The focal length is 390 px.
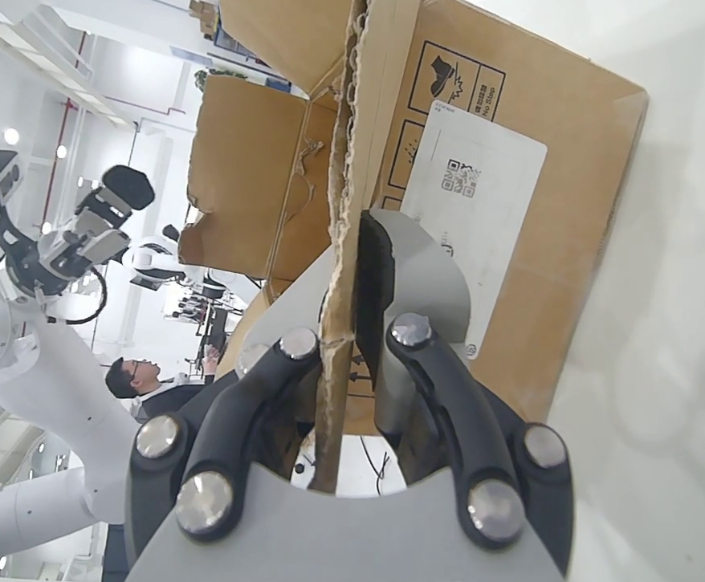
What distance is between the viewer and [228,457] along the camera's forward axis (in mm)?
68

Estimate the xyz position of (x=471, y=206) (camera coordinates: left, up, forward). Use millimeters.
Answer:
(-57, 41, 187)

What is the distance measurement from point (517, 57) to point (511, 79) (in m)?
0.011

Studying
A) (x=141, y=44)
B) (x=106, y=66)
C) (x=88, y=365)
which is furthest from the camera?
(x=106, y=66)

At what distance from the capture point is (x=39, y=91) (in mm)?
6390

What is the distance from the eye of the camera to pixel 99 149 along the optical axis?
715.4cm

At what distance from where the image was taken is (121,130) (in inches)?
282.99

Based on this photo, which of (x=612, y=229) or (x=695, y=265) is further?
(x=612, y=229)

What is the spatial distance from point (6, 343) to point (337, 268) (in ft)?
1.650

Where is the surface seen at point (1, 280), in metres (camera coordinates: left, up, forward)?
(0.376, 0.009, 0.399)

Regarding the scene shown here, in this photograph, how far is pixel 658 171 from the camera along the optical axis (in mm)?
202

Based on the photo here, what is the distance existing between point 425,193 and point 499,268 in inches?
2.32

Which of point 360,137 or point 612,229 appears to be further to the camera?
point 612,229

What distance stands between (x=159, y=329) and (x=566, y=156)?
24.308 feet

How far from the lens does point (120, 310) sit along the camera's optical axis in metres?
6.748

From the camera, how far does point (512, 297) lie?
0.209 meters

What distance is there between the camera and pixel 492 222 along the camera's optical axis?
193 millimetres

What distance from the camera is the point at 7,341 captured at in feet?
1.391

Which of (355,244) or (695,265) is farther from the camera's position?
(695,265)

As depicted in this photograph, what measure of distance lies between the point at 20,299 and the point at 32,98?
8643mm

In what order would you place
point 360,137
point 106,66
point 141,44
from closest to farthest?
point 360,137
point 141,44
point 106,66

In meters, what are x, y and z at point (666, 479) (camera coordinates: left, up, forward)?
(-0.152, -0.093, 0.187)

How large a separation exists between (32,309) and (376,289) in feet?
1.554
